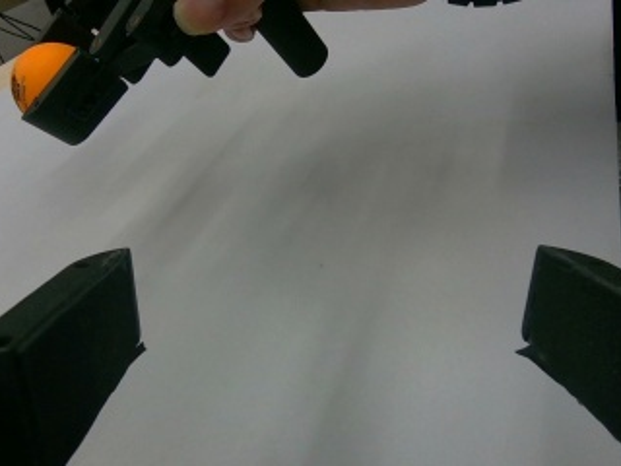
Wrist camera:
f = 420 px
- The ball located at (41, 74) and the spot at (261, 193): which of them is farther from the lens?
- The spot at (261, 193).
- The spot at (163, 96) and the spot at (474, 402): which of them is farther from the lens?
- The spot at (163, 96).
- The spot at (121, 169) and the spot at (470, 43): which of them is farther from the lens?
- The spot at (470, 43).
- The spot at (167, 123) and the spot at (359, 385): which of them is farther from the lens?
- The spot at (167, 123).
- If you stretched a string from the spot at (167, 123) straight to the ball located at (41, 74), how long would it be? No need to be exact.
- Approximately 0.16m.
